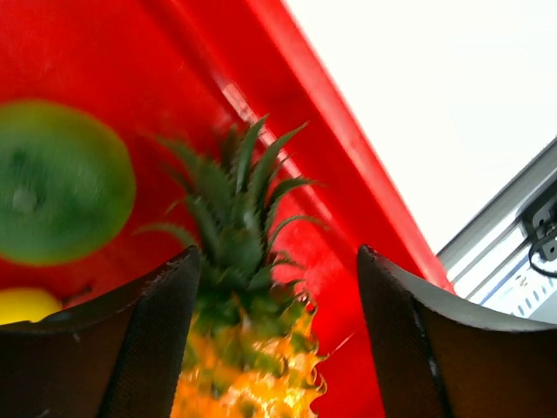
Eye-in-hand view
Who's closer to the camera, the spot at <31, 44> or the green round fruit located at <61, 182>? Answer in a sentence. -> The green round fruit located at <61, 182> is closer to the camera.
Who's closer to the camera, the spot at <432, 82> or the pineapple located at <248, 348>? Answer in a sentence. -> The pineapple located at <248, 348> is closer to the camera.
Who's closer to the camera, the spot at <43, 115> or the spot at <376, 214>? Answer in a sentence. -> The spot at <43, 115> is closer to the camera.
